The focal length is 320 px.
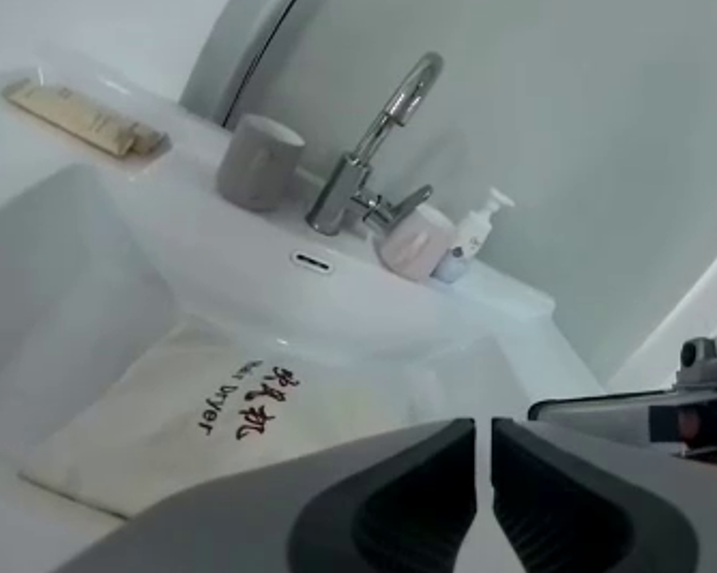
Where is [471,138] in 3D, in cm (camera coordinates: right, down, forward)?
(20.7, -29.5, 56.9)

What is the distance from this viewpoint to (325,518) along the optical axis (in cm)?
5.7

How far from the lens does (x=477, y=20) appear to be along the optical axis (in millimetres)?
447

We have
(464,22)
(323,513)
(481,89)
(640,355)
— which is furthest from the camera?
(640,355)

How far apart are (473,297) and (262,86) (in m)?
0.531

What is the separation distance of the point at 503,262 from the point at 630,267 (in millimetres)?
472

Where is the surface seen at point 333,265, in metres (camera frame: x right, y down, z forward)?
(-0.033, -0.028, 0.441)

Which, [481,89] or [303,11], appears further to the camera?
[481,89]

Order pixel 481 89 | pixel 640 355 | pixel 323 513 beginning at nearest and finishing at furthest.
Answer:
pixel 323 513 < pixel 481 89 < pixel 640 355

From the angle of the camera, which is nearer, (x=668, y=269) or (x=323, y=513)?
(x=323, y=513)

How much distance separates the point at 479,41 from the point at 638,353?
1346mm

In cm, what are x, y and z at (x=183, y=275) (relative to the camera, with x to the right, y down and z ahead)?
(-22.3, -1.1, 42.1)

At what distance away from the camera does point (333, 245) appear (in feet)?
1.460

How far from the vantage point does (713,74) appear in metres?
0.399

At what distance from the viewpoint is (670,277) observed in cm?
78.8

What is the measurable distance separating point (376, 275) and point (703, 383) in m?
0.387

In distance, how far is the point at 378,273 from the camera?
453 mm

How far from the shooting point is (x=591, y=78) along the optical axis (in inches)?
18.73

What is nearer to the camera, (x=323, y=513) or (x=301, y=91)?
(x=323, y=513)

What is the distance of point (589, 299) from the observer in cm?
81.4

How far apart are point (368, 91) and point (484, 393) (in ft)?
1.796

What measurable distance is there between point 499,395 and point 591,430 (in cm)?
31.4

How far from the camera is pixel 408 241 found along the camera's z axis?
431 mm
